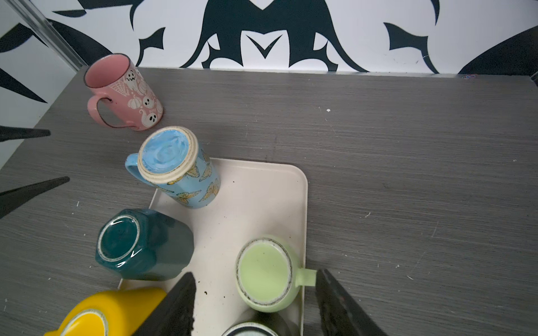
Tell me whether the pink ghost mug near [129, 86] is left or right of the end effector.
Answer:
left
Left of the end effector or right of it, where's the light green mug near [271, 277]?
Answer:
right
How much does the wrist need to advance for the fingertips to be even with the light green mug near [271, 277] (inches)? Leave out the unit.
Answer:
2.3
I'd like to know the vertical offset, gripper frame, from my fingers' line to the pink ghost mug near [129, 86]. (in inches)
Answer:
up: 2.4
What distance is the pink ghost mug near [129, 86] from the camera at (inches)? Leave out the unit.
Answer:
13.7
